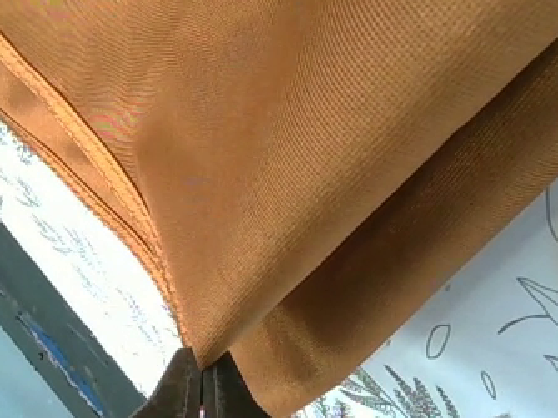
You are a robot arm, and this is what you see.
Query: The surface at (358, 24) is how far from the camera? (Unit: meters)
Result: 0.097 m.
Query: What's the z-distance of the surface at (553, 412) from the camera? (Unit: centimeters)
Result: 13.2 cm.
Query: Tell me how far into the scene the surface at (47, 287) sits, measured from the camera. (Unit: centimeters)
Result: 29.5 cm.
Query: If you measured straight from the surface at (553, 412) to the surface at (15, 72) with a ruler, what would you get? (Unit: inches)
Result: 6.4 in.
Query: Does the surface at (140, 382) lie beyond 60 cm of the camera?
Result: No.
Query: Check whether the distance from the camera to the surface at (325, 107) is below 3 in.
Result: No.
